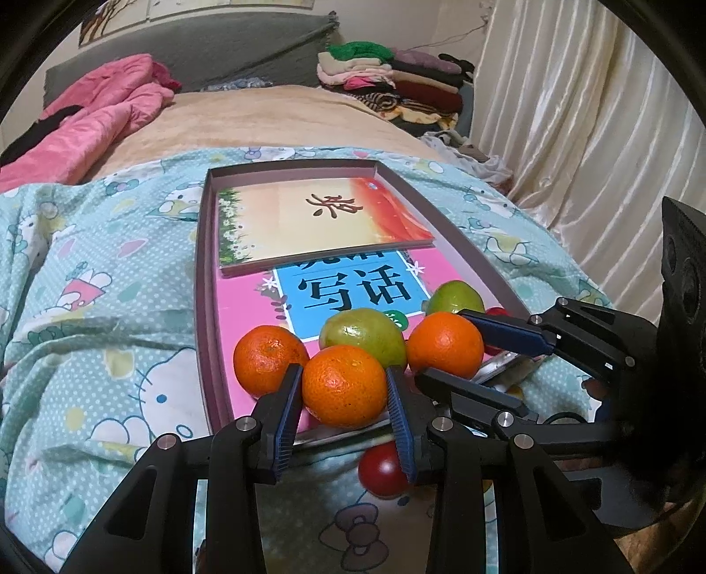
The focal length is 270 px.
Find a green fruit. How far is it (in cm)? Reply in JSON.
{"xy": [364, 336], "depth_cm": 13.8}
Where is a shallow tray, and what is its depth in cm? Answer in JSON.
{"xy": [201, 283], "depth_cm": 16.2}
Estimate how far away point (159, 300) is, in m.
0.153
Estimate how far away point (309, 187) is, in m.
0.290
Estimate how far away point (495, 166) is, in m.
1.079
